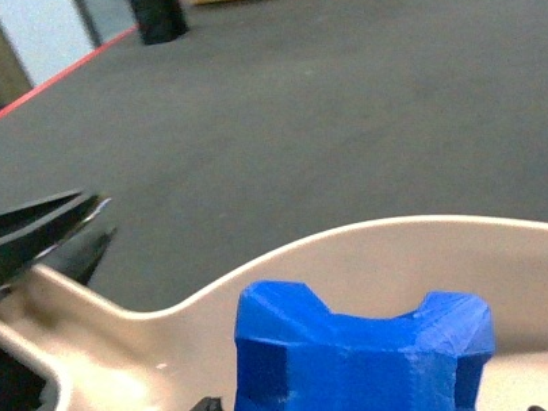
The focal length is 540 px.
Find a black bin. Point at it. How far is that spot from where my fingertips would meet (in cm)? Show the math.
Where the fingertips would meet: at (365, 392), depth ≈ 10.1 cm
Black bin: at (153, 4), depth ≈ 129.9 cm
Forward = object depth - fingertip depth = 129.9 - 10.1 = 119.8 cm
Right of the fingertips ≈ -40.7 cm
Down from the fingertips ≈ -67.2 cm
Straight-line distance = √(forward² + right² + down²) = √(119.8² + (-40.7)² + (-67.2)²) = 143.3 cm
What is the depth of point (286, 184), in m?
0.637
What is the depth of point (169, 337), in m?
0.182
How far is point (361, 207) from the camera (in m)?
0.560
